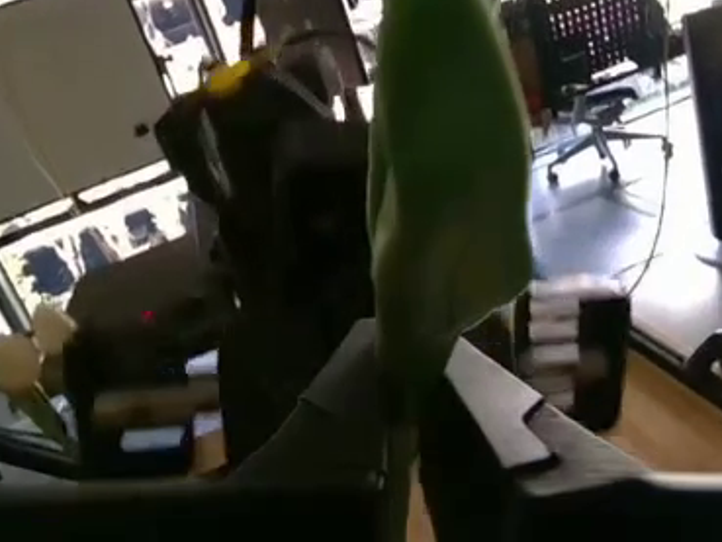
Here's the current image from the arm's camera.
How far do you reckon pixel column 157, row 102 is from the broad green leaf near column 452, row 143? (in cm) Roughly 317 cm.
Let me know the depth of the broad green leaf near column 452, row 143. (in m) Roughly 0.07 m.
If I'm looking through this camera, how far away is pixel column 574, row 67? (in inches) Roughly 89 in.
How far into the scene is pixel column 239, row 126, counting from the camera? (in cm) Roughly 25 cm.
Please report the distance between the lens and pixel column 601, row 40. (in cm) Roughly 224 cm.
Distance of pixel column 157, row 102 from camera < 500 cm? Yes.
